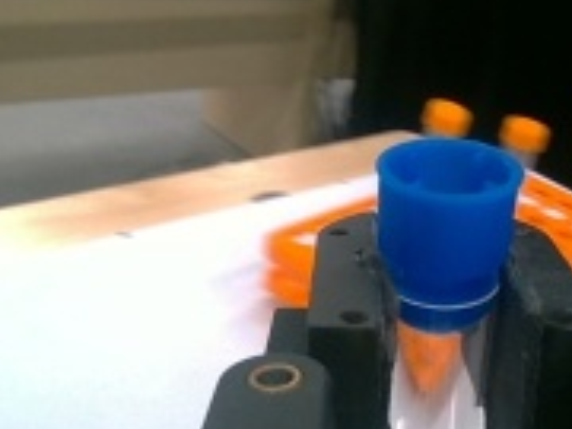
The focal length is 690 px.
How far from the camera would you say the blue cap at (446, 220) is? 0.086 m
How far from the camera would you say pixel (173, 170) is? 2.086 m
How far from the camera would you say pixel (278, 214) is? 0.527 m
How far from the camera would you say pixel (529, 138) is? 0.366 m
